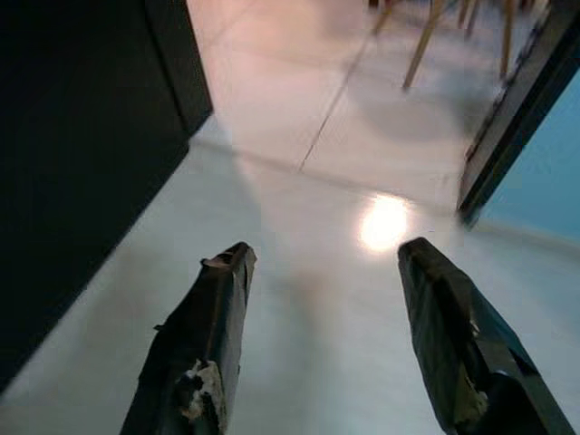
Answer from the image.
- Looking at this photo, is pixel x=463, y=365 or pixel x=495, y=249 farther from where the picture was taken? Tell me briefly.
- From the camera's viewpoint, the farther of pixel x=463, y=365 and pixel x=495, y=249 is pixel x=495, y=249.
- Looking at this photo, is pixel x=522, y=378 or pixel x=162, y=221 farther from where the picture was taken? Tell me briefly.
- From the camera's viewpoint, the farther of pixel x=522, y=378 and pixel x=162, y=221 is pixel x=162, y=221.
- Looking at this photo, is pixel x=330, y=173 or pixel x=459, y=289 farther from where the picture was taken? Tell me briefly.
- From the camera's viewpoint, the farther of pixel x=330, y=173 and pixel x=459, y=289 is pixel x=330, y=173.
